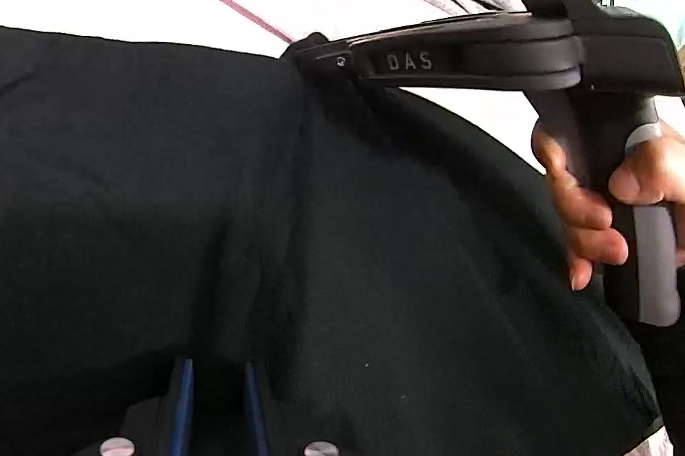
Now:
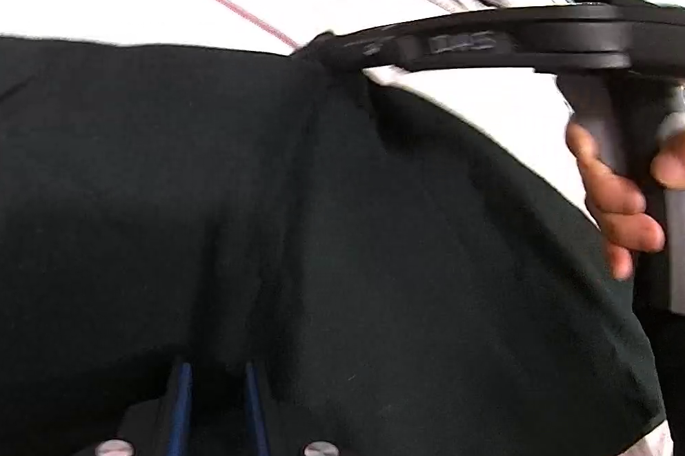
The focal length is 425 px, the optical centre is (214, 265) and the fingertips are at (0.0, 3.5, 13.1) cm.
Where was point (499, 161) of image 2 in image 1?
[501, 162]
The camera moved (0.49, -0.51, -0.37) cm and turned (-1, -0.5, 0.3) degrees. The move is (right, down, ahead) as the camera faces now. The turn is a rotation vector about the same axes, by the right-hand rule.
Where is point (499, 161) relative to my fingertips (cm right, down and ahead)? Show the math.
Match in image 1: (501, 162)
Lens distortion: too large to triangulate
Depth by eye ≈ 19.4 cm
Right of the camera ≈ 16.0 cm
Down from the camera ≈ -5.8 cm
Offset = (right, down, depth) - fingertips = (16.0, -5.8, 19.4) - (0.0, 3.5, 13.1) = (16.0, -9.3, 6.3) cm
Between the fingers? no
